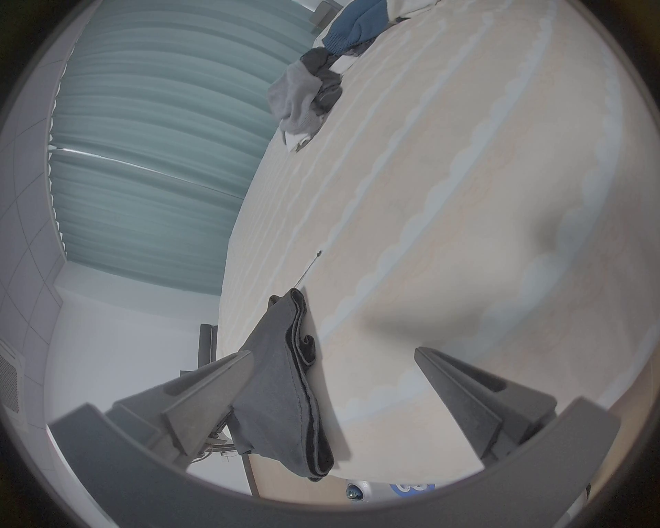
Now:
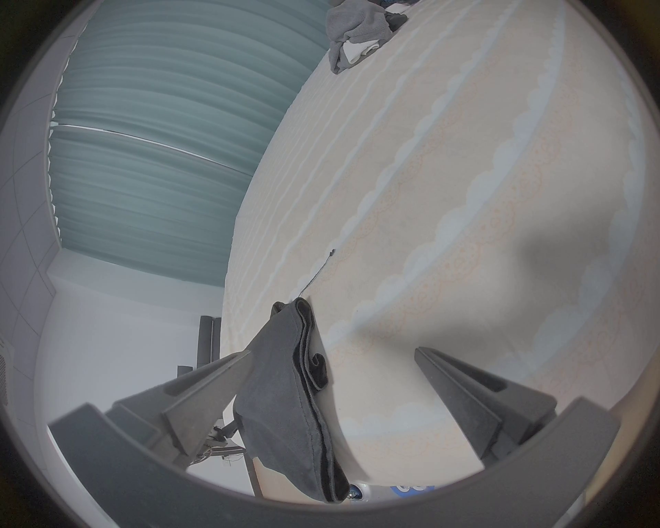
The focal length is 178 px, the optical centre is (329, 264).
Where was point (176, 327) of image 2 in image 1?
[177, 333]
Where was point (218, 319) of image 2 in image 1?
[216, 326]
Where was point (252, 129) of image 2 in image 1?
[240, 155]
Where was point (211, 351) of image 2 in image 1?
[211, 356]
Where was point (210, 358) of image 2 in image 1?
[210, 360]
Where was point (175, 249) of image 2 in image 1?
[174, 263]
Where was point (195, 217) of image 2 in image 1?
[192, 235]
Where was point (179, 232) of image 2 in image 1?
[177, 248]
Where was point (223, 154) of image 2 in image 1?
[214, 180]
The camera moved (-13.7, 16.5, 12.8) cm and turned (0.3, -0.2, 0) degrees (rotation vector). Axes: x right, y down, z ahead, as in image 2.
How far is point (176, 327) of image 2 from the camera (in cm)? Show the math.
Same point in image 1: (177, 333)
Lens distortion: too large to triangulate
Depth ≈ 182.9 cm
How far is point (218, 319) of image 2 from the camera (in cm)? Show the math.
Same point in image 1: (216, 326)
Lens distortion: too large to triangulate
Depth ≈ 198.6 cm
